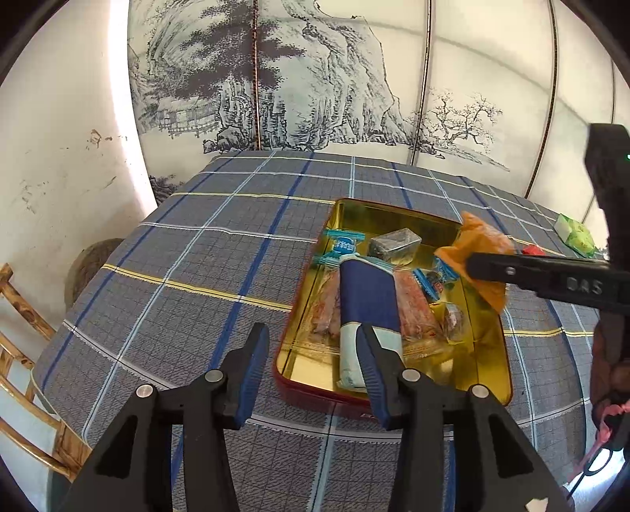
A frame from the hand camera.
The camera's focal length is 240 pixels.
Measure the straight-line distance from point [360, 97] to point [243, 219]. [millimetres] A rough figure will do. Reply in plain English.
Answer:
It comes to 531 millimetres.
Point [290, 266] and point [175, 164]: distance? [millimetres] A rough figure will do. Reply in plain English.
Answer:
Best guess: 764 millimetres.
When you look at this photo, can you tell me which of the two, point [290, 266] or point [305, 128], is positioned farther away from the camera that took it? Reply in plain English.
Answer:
That's point [305, 128].
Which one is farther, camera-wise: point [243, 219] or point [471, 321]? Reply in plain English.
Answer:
Point [243, 219] is deeper.
